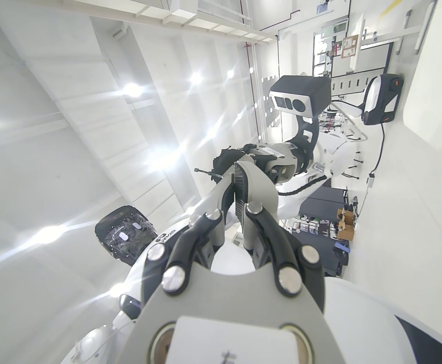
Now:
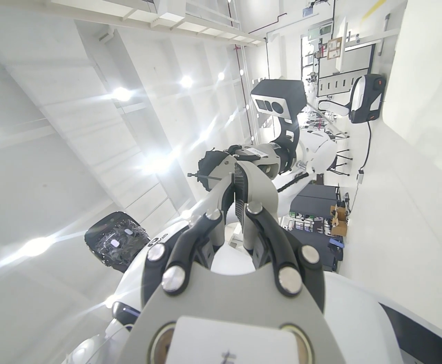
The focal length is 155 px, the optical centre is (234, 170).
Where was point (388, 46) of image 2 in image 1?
[407, 44]
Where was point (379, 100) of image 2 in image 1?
[395, 101]
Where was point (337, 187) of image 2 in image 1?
[345, 190]
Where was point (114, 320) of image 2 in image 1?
[121, 312]
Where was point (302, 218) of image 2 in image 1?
[307, 220]
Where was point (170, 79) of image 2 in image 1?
[180, 76]
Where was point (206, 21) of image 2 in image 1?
[217, 18]
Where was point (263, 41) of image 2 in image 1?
[275, 39]
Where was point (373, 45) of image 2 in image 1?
[391, 44]
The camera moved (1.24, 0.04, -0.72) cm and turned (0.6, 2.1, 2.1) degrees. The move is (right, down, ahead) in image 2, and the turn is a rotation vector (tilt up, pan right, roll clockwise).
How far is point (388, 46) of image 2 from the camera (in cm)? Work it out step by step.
Match in image 1: (407, 44)
Lens distortion: small
Without the rotation = (407, 44) rotated by (-0.6, -2.1, -2.1) degrees = (389, 46)
Shift in x = 389 − 388 = 1 px, too small to triangulate
Depth ≈ 212.5 cm
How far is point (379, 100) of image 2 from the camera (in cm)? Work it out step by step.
Match in image 1: (395, 101)
Lens distortion: small
Without the rotation = (395, 101) rotated by (-0.6, -2.1, -2.1) degrees = (380, 100)
Shift in x = 380 − 379 = 1 px, too small to triangulate
Depth ≈ 223.8 cm
